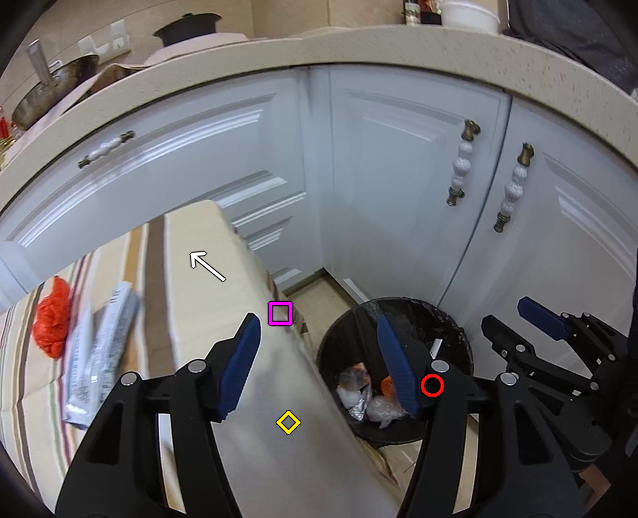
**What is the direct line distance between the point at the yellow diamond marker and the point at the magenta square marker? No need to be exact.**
It comes to 0.10 metres.

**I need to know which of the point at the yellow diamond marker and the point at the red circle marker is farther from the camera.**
I'd go with the point at the yellow diamond marker.

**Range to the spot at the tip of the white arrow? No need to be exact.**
The depth is 0.23 metres.

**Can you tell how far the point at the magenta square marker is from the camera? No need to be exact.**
0.21 metres or so.

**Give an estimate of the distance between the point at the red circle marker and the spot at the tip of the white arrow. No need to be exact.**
They're about 0.24 metres apart.

